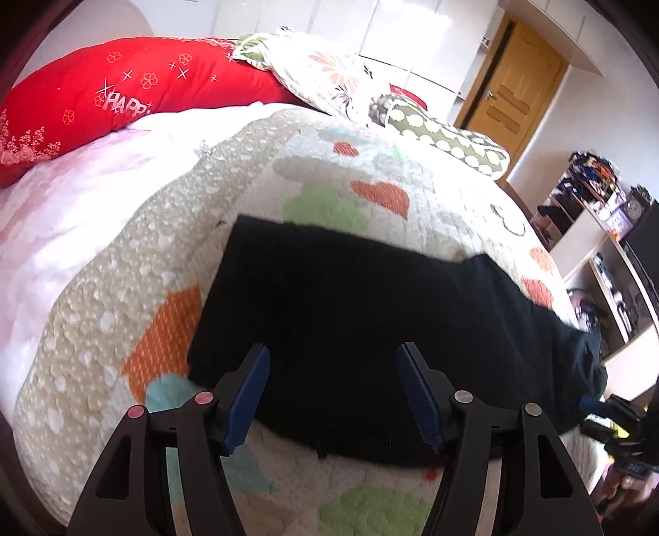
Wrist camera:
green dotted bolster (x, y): 444,140
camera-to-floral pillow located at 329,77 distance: 47.9 centimeters
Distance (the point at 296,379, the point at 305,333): 3.2 centimeters
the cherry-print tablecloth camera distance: Cherry-print tablecloth not visible
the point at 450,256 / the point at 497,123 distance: 277.1 centimeters
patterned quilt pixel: 231,205
